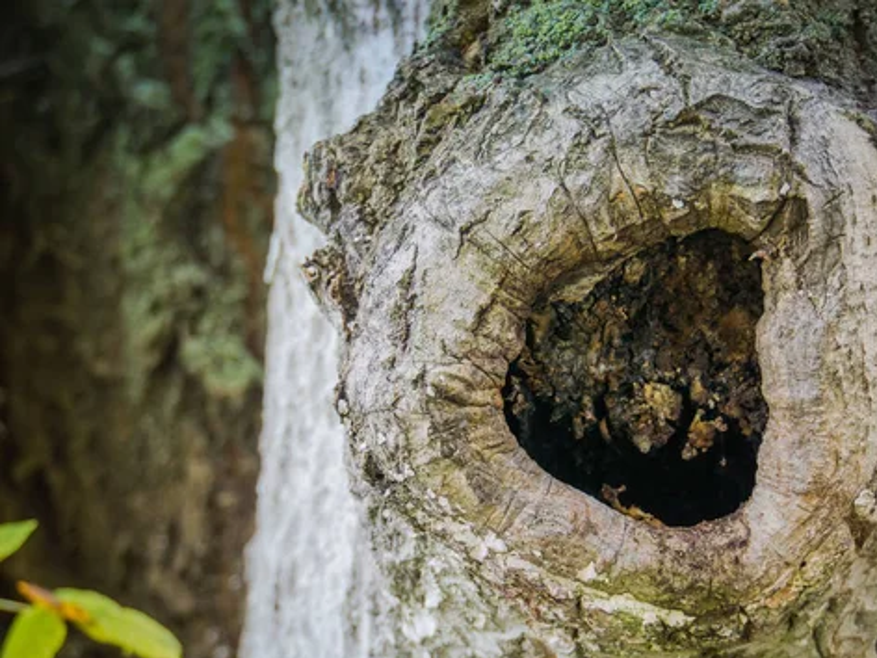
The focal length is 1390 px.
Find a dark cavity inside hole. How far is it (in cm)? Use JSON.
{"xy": [649, 383], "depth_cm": 53.2}
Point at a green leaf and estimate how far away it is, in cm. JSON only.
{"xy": [125, 629], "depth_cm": 43.5}
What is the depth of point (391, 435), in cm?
48.3
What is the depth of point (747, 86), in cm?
48.9
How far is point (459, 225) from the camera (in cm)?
48.3
